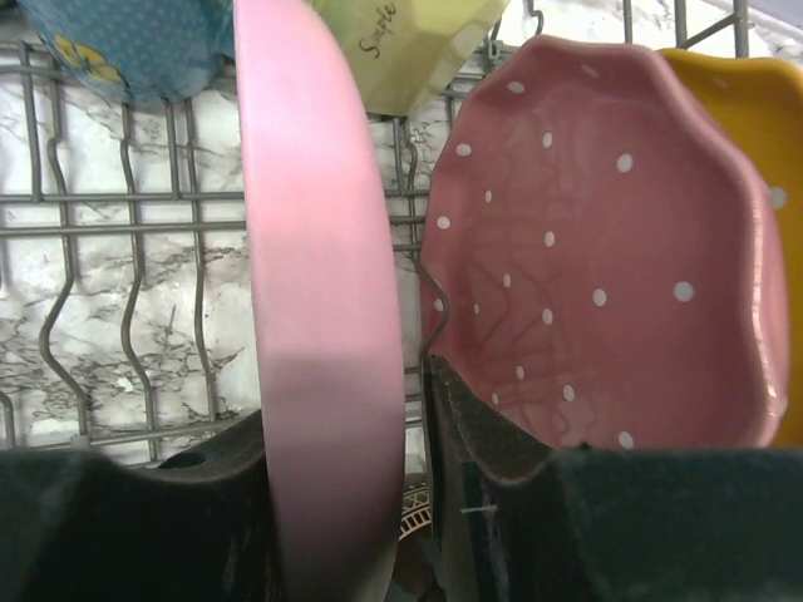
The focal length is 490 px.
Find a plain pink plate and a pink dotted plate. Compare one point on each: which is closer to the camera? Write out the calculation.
Plain pink plate: at (328, 320), depth: about 7.5 cm
Pink dotted plate: at (600, 251), depth: about 16.9 cm
Comparison: 7.5 < 16.9
Answer: plain pink plate
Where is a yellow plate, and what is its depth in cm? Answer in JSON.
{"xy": [750, 94], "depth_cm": 16.1}
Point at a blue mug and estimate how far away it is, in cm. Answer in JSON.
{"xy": [138, 50], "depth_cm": 18.8}
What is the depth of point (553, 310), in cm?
19.6
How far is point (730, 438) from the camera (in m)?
0.12
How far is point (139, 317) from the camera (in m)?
0.24
